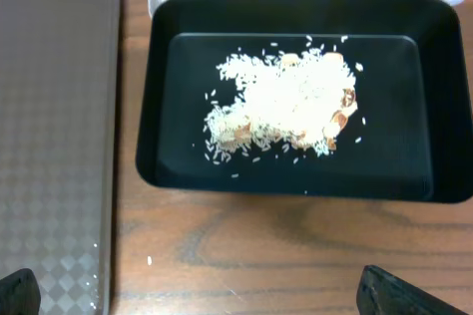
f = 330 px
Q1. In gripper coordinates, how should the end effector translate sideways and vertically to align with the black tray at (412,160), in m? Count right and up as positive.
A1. (0.198, -0.035)

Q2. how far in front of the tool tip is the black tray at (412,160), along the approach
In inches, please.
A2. 7.9

